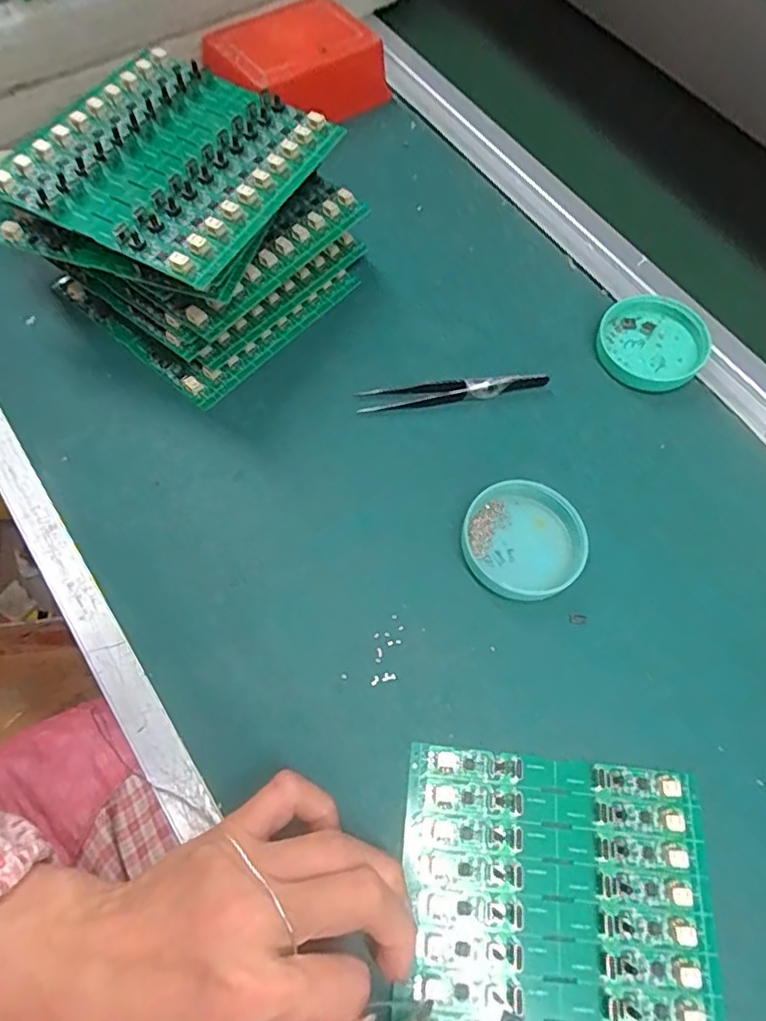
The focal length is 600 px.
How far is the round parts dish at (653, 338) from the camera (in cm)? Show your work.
Edge pixels: (594, 344), (711, 344)
Physical span parallel to the image plane ≈ 7.5 cm
Span in the image = 711 − 594 = 117 px
Distance from the camera = focal length × physical span ÷ span in the image = 600 × 7.5 ÷ 117 = 38.5 cm
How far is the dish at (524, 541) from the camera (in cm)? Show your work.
Edge pixels: (460, 541), (589, 541)
Physical span parallel to the image plane ≈ 6.9 cm
Span in the image = 589 − 460 = 129 px
Distance from the camera = focal length × physical span ÷ span in the image = 600 × 6.9 ÷ 129 = 32.1 cm
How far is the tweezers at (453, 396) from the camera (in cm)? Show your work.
Edge pixels: (358, 398), (548, 376)
Physical span parallel to the image plane ≈ 11.6 cm
Span in the image = √((548 − 358)² + (398 − 376)²) = 191 px
Distance from the camera = focal length × physical span ÷ span in the image = 600 × 11.6 ÷ 191 = 36.4 cm
